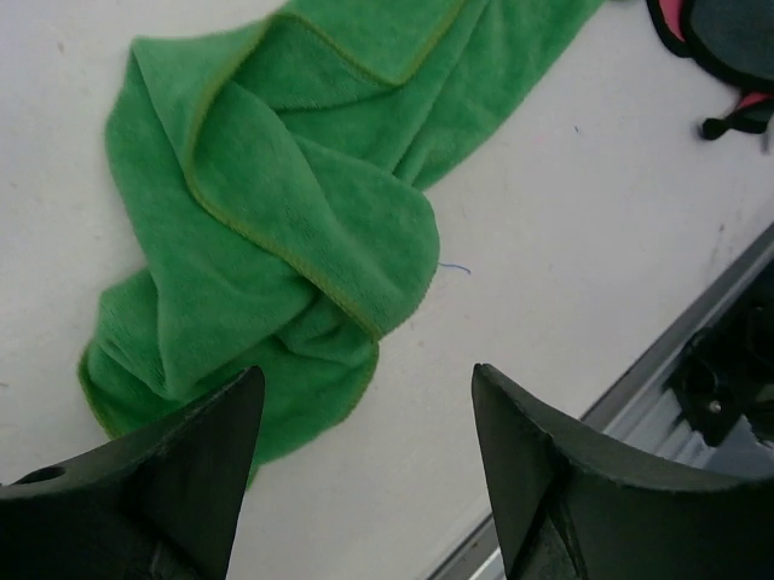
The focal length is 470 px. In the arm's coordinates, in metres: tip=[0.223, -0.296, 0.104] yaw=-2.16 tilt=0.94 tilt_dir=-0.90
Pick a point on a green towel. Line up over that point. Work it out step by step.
Green towel: at (278, 144)
Going straight down, the gripper lands at: (311, 352)
Gap right in the image: about -0.018 m
Gap up in the image: about 0.092 m
Image right, in the arm's axes = (cos(yaw), sin(yaw)) = (cos(-2.16), sin(-2.16)) = (-0.556, -0.831)
Image up, in the arm's axes = (-sin(yaw), cos(yaw)) = (0.831, -0.556)
Move = gap right * image right + gap up * image up = -0.018 * (-0.556, -0.831) + 0.092 * (0.831, -0.556) = (0.086, -0.036) m
New position = tip + move = (0.223, -0.296) + (0.086, -0.036) = (0.309, -0.332) m
Distance to move = sqrt(0.086^2 + (-0.036)^2) = 0.093 m
Lined up before the move (within 0.02 m)? 0.093 >= 0.02, so no
